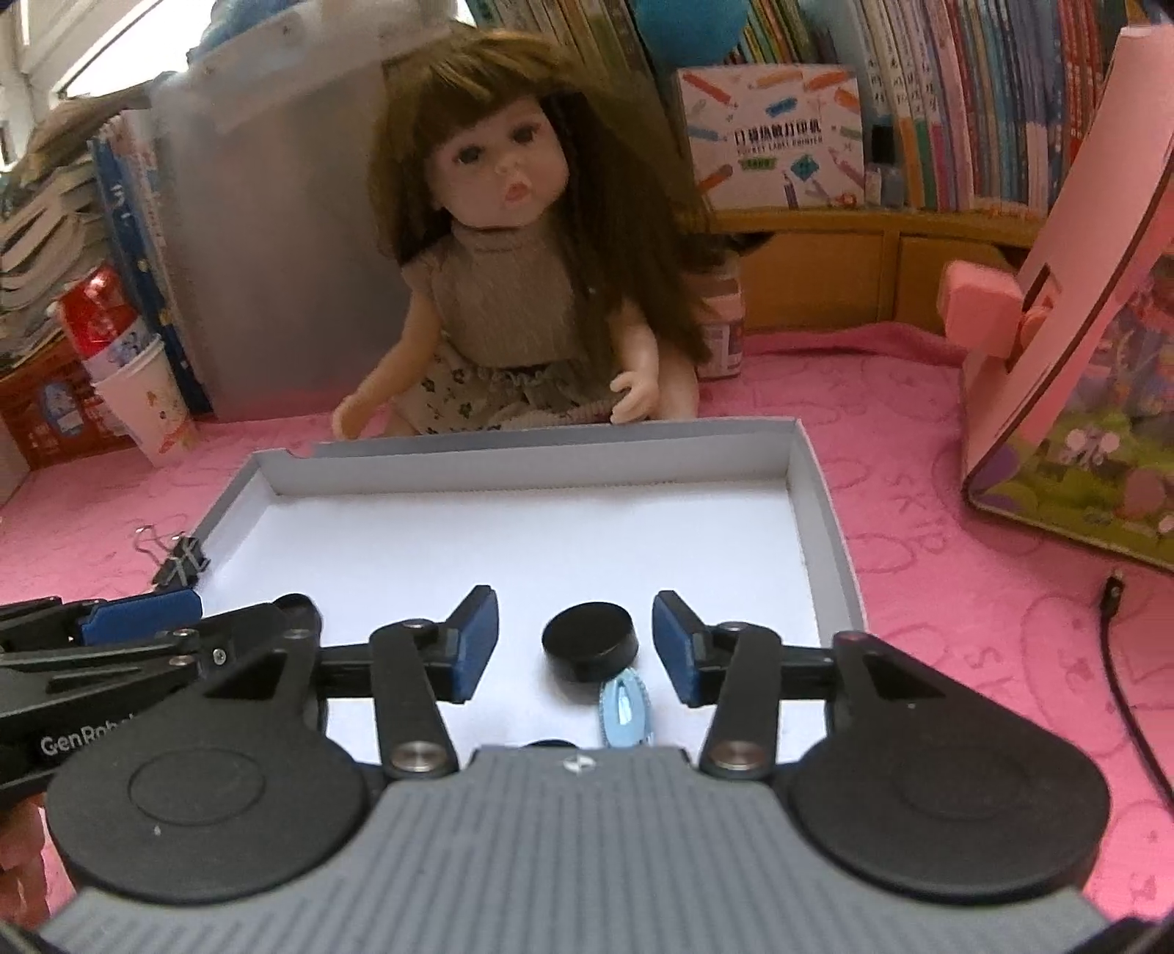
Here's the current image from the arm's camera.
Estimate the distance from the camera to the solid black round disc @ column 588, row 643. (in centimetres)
around 18.3 cm
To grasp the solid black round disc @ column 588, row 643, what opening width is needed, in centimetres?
around 3.4 cm
